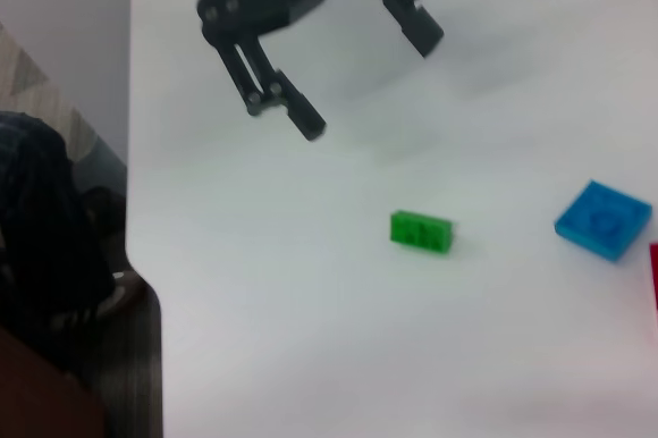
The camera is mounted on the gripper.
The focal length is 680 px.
Query: Someone wants to drag the green block seen at <412, 229> to the blue block seen at <604, 220>. Do they drag it right or left in the picture?
Result: right
Query: With the gripper camera view in mind, would the green block seen at <412, 229> be narrower than 0.04 m? Return a boolean.
Result: true
